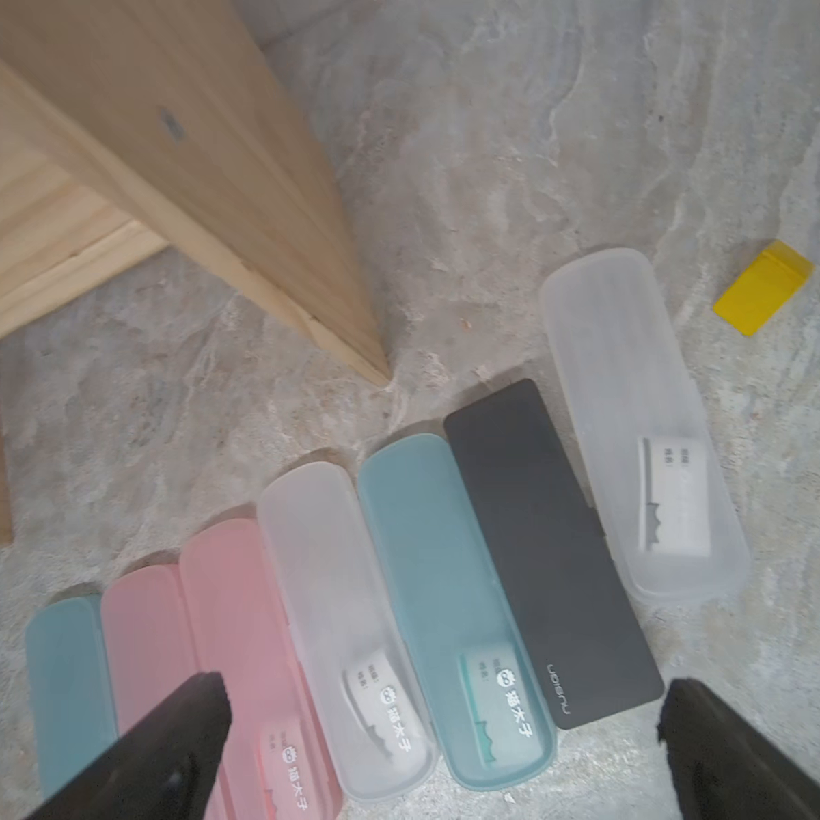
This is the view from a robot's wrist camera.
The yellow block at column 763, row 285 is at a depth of 0.286 m.
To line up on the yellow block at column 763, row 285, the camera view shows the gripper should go up.
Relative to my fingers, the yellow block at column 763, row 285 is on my right.
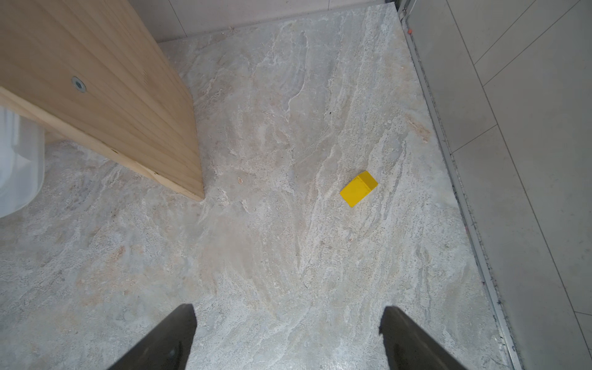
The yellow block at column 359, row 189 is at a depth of 0.321 m.
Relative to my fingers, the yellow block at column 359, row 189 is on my right.
